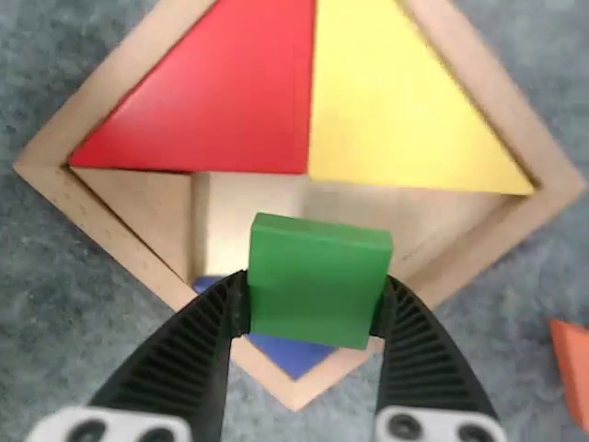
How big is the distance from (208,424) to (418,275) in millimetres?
85

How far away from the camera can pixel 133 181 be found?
0.13 m

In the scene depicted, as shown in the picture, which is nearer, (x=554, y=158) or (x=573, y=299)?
(x=554, y=158)

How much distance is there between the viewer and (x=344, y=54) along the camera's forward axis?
0.12m

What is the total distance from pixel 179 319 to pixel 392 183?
7.2cm

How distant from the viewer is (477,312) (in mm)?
149

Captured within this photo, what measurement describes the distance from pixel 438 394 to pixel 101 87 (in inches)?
4.62

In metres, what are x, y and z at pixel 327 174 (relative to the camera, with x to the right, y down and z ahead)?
(0.007, -0.014, 0.124)

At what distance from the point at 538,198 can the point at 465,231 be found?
0.02 m

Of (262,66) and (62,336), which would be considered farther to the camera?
(62,336)

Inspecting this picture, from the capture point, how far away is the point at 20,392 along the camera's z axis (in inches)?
6.01

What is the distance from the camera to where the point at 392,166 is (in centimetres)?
12.4

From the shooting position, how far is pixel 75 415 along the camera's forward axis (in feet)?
0.24

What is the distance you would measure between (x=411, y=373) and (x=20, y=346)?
13.7 cm

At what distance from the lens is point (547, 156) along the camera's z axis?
125 millimetres

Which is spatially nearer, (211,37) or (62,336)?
(211,37)

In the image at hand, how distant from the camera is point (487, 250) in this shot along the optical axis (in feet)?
0.44

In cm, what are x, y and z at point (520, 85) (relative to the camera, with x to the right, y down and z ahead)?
(6.7, -4.2, 13.0)

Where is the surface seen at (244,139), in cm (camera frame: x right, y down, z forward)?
(-1.7, -2.4, 12.3)

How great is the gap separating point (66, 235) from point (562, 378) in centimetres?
18.0

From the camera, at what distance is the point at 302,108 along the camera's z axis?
0.12m
